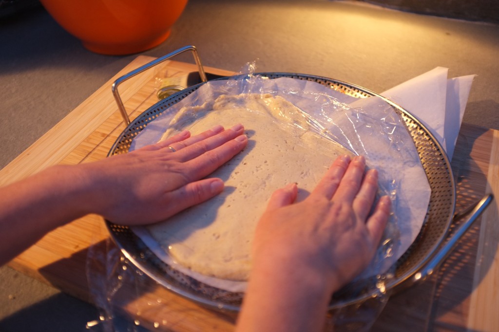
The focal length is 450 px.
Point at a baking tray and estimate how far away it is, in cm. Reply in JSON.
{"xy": [406, 265], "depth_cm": 39.0}
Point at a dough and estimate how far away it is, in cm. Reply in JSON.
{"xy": [243, 180], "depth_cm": 44.5}
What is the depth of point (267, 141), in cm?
48.7
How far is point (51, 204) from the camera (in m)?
0.38
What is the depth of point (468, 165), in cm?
52.0
